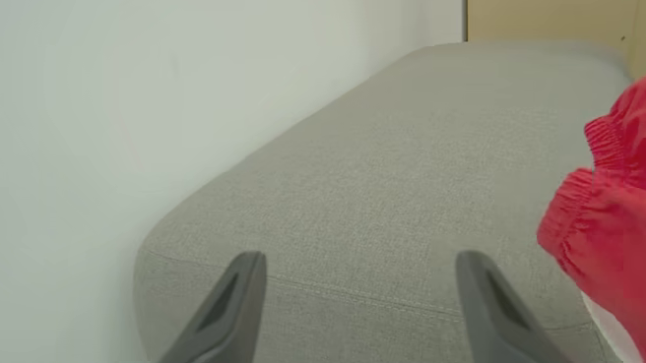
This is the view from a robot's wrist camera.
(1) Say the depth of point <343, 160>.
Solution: 60 cm.
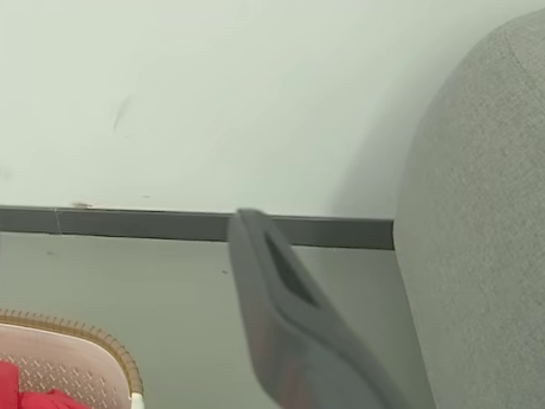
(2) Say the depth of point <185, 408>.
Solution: 58 cm.
